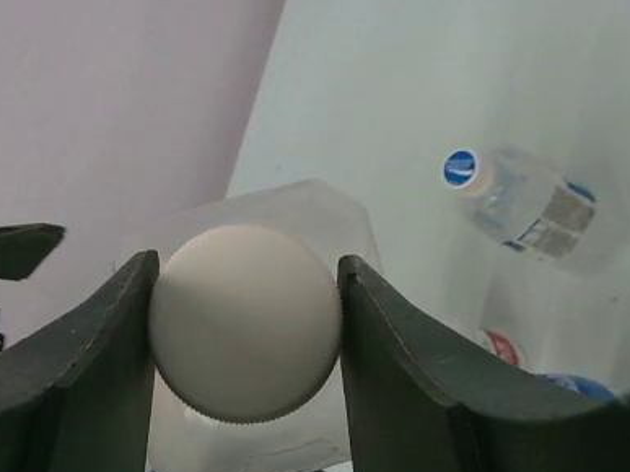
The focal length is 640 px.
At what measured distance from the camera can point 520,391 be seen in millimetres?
72

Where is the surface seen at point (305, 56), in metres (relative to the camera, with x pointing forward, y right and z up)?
(0.919, -0.015, 0.264)

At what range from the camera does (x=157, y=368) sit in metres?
0.124

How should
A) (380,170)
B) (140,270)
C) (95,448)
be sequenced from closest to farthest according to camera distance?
1. (95,448)
2. (140,270)
3. (380,170)

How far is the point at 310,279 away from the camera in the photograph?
12.7cm

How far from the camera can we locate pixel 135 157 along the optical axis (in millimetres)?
923

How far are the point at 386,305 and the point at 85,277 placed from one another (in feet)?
2.840

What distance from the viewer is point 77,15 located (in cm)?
82.6

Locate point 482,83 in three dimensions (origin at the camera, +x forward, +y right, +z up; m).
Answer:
(0.682, 0.177, 0.162)

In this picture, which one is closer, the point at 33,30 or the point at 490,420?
the point at 490,420

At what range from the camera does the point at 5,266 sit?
29.9 cm

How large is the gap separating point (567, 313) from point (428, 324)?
1.665ft

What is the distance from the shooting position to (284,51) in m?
0.959

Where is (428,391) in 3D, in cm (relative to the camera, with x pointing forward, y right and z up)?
(7.5, 1.3, -1.7)

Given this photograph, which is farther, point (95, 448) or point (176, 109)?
point (176, 109)

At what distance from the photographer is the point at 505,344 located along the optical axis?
572 mm

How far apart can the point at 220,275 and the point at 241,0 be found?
963 millimetres

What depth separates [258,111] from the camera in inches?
38.14

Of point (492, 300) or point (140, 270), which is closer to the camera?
point (140, 270)

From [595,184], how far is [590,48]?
0.135 m

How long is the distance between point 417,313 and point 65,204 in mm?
844

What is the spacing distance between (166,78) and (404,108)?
1.265 ft

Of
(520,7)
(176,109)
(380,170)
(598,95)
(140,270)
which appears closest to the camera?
(140,270)
